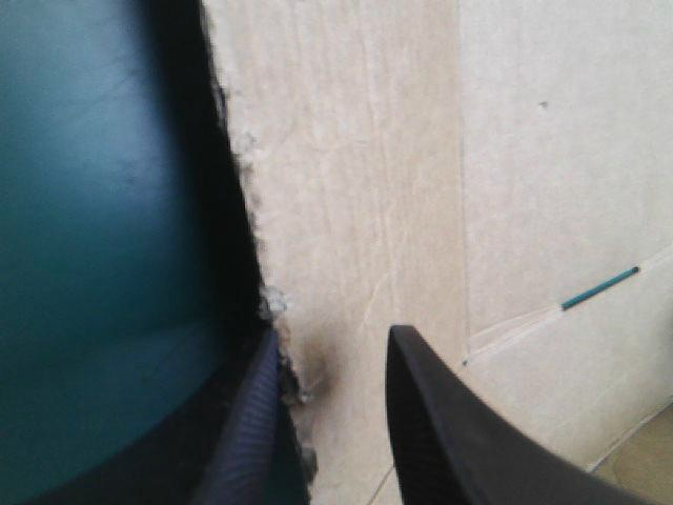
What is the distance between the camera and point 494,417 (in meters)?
0.081

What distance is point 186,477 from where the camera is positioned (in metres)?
0.063

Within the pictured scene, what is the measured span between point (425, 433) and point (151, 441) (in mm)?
41

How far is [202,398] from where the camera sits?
8.5 cm

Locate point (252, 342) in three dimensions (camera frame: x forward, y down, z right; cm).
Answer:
(10.5, 2.4, -1.6)

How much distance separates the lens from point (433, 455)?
77mm

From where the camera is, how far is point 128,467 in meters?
0.066

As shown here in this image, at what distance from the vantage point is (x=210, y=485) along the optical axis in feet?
0.201

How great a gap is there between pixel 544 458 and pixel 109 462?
0.056 m

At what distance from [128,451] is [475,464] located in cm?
4.5

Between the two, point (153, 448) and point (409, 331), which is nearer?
point (153, 448)

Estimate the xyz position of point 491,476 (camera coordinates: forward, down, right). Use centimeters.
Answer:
(6.4, 3.0, 1.9)

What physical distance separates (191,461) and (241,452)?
0.012 meters

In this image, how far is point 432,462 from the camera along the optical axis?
78mm

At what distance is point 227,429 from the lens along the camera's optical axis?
76 mm

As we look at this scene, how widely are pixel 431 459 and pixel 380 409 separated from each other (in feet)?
0.300

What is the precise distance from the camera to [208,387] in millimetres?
88

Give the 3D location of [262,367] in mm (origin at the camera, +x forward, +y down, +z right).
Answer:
(96, 26, -13)

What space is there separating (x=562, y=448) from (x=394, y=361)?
0.205m
